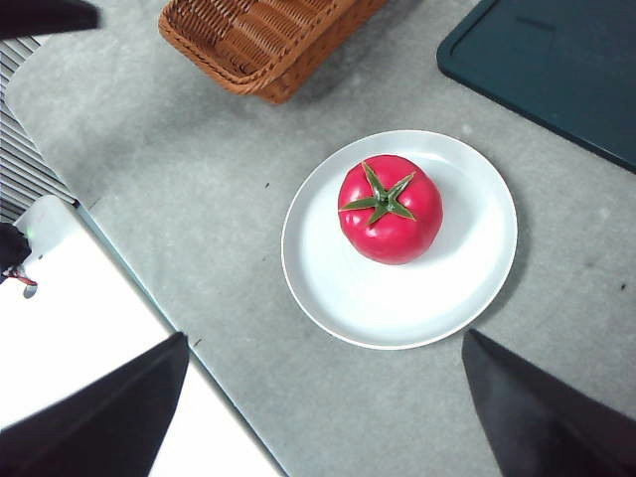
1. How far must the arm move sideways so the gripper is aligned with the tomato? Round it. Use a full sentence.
The left/right gap between the gripper fingers and the tomato measures 4 centimeters right.
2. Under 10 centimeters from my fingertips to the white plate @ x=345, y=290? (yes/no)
No.
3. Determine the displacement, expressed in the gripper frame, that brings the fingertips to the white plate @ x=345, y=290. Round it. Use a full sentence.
The gripper should go 2 centimeters right, 10 centimeters down and 22 centimeters forward.
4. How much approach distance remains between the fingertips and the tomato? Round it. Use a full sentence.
The axial distance from the jaws to the tomato is 19 centimeters.
